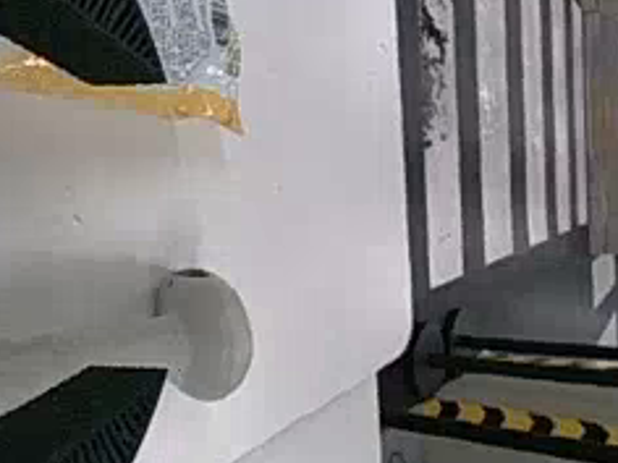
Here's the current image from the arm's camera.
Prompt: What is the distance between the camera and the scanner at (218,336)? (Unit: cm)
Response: 30.0 cm

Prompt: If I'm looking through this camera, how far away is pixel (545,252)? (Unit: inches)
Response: 166.5 in

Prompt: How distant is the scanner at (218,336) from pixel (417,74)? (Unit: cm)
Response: 225.2 cm

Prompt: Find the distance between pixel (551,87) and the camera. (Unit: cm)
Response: 443.5 cm

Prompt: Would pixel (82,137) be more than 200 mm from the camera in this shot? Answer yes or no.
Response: yes

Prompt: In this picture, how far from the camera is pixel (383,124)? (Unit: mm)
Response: 569 mm

